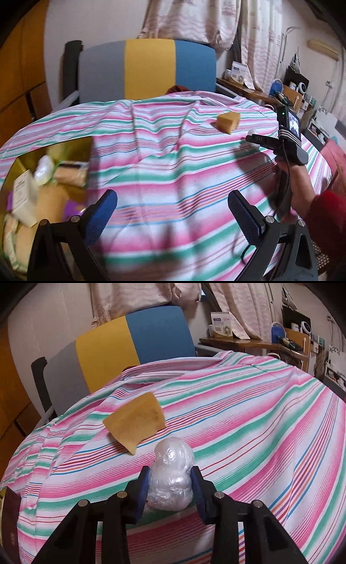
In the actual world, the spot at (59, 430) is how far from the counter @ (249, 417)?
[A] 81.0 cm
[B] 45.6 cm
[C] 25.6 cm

B

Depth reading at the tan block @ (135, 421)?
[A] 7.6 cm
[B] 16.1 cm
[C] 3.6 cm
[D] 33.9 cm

B

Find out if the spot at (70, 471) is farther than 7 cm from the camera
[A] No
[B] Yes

B

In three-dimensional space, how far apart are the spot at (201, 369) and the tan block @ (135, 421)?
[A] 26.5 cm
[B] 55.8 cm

A

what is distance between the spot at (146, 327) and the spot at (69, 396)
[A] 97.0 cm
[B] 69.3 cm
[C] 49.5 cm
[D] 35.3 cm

B

